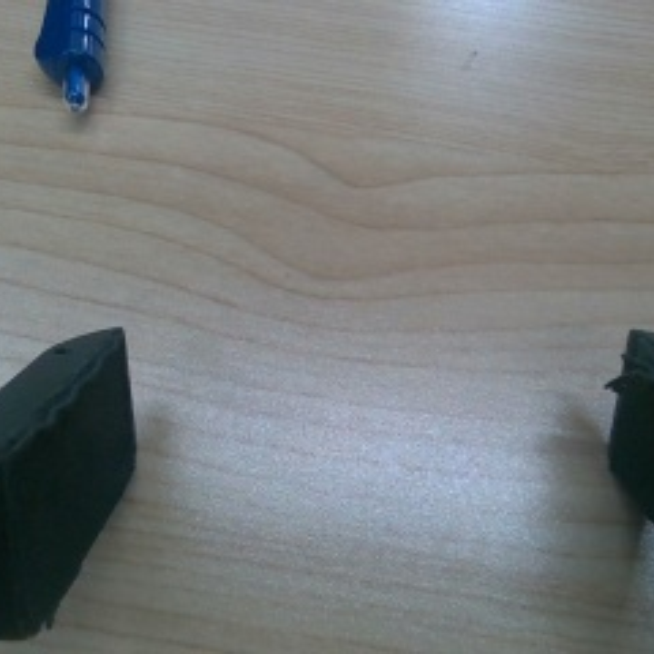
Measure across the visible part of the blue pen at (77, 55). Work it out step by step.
Physical span: about 1.5 cm
Endpoints: (36, 55), (102, 55)
Apparent span = 102 - 36 = 66 px
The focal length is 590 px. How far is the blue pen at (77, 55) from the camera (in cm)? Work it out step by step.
Distance = focal length * physical span / apparent span = 590 * 1.5 / 66 = 13.4 cm
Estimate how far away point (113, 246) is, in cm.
12.4
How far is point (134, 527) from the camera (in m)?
0.097
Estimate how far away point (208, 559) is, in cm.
9.5
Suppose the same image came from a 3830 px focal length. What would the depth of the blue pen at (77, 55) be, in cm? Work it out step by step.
Distance = focal length * physical span / apparent span = 3830 * 1.5 / 66 = 87.0 cm
